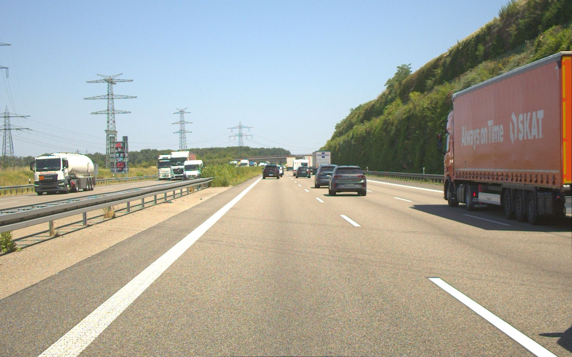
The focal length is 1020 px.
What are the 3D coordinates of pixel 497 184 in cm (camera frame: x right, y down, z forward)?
(648, 30, 3100)

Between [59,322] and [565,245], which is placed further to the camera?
[565,245]

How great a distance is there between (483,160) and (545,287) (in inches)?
791

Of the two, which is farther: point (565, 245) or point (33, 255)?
point (565, 245)

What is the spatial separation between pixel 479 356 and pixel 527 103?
19.4 m

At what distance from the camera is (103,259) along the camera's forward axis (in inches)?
641

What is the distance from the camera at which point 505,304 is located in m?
11.2

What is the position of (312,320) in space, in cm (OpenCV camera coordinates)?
(28, 143, 1004)

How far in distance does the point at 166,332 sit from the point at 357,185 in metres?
41.0

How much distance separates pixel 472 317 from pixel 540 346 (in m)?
1.55

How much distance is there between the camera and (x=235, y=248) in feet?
61.4

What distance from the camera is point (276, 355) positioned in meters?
8.16

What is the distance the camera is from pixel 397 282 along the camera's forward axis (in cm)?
1334

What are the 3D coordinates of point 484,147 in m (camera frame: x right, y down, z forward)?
(6.38, -0.88, 32.53)

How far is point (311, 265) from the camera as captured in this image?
1545 centimetres

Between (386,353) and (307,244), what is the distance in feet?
36.7

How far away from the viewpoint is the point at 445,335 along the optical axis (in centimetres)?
924

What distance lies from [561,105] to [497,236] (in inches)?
159

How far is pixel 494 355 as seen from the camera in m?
8.19

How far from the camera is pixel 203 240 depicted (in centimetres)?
2045

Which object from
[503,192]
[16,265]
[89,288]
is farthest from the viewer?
[503,192]

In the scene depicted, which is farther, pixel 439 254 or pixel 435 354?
pixel 439 254

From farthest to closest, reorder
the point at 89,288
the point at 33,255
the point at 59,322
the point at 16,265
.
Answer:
the point at 33,255 → the point at 16,265 → the point at 89,288 → the point at 59,322
